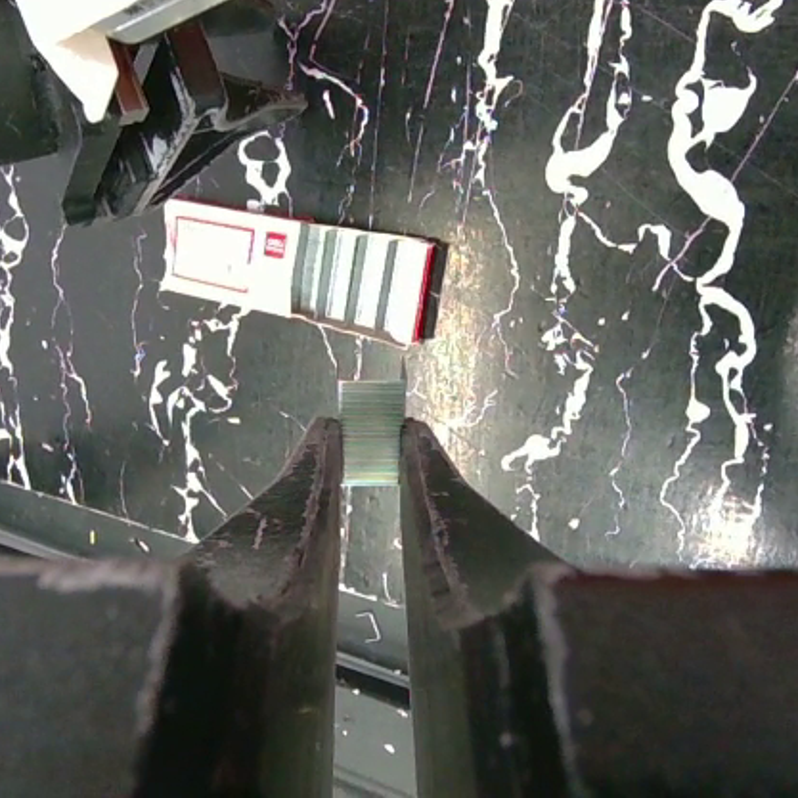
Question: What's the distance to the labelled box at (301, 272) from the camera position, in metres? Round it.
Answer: roughly 0.30 metres

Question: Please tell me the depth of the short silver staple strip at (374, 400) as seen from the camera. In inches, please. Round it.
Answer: roughly 6 inches

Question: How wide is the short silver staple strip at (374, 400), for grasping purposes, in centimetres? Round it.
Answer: roughly 1 centimetre

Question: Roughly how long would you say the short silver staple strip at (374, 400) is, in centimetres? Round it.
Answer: roughly 2 centimetres

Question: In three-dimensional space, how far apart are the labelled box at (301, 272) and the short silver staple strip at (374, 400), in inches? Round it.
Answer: roughly 6 inches

